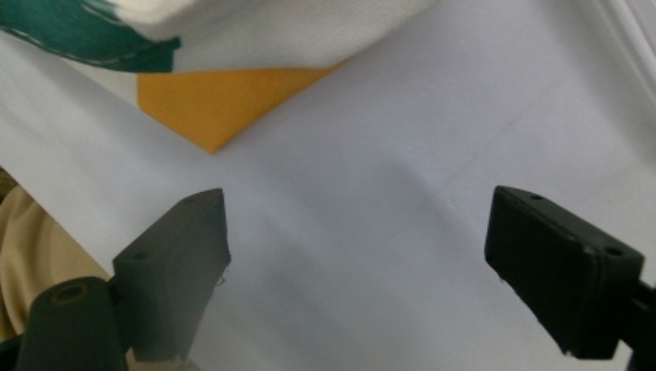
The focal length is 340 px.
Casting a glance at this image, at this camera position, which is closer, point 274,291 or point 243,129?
point 243,129

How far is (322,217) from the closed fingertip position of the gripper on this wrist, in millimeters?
44

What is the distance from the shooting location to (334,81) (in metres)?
0.141

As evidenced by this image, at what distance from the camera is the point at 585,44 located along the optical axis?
0.133 m

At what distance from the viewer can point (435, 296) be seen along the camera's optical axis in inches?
6.31

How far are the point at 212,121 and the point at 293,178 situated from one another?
42mm

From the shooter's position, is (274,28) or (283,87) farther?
(283,87)

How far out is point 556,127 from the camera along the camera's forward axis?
14.1 centimetres

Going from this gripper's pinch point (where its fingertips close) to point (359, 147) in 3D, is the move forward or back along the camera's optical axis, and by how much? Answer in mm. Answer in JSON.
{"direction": "forward", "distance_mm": 34}

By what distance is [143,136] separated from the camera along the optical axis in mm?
150

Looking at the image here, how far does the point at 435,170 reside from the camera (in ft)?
0.483

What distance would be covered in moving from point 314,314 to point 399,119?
0.333 ft

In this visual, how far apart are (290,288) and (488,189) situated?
0.102 metres

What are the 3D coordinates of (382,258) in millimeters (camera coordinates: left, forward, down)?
(-26, 157, 35)

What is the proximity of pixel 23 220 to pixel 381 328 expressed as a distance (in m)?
0.276

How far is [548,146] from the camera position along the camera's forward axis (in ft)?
0.469

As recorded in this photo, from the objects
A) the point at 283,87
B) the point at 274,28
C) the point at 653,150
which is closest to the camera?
the point at 274,28

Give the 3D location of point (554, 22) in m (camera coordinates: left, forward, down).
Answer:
(-0.090, 0.132, -0.065)

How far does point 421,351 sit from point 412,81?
130mm

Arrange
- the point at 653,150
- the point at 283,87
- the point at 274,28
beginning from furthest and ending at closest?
1. the point at 653,150
2. the point at 283,87
3. the point at 274,28

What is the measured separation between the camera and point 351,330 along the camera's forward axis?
0.166 metres

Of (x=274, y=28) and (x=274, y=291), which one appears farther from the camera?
(x=274, y=291)

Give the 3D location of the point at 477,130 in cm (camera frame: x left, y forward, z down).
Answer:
(-6.4, 14.3, -2.3)

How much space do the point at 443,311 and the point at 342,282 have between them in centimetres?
5.1

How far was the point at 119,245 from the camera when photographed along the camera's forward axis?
162 millimetres

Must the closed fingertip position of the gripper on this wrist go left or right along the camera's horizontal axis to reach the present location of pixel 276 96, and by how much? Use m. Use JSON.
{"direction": "left", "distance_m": 0.028}

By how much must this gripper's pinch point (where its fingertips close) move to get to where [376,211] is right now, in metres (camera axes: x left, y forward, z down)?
(-0.013, 0.040, 0.005)
